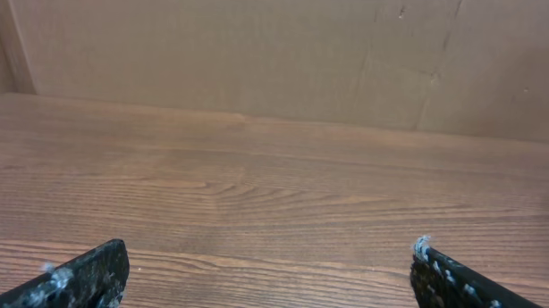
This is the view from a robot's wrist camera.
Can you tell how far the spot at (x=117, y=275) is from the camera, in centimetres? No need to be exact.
9 cm from the camera.
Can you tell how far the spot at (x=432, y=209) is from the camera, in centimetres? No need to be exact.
40 cm from the camera.
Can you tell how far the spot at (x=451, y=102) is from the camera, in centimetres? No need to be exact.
60 cm from the camera.
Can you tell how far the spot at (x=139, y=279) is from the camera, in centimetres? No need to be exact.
27 cm from the camera.
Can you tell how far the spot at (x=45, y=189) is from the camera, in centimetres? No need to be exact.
36 cm from the camera.
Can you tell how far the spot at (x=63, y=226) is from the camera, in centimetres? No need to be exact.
31 cm from the camera.
